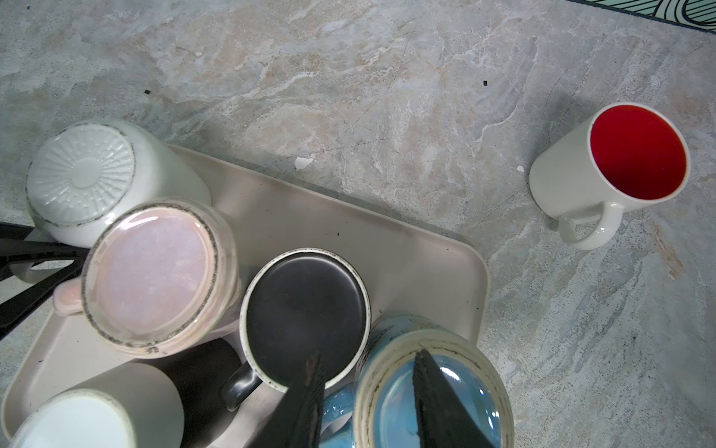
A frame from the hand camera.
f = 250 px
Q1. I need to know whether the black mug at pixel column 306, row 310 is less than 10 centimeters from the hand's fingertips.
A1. yes

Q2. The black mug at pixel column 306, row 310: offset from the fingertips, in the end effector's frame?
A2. 3.8 centimeters left / 3.0 centimeters down / 5.6 centimeters forward

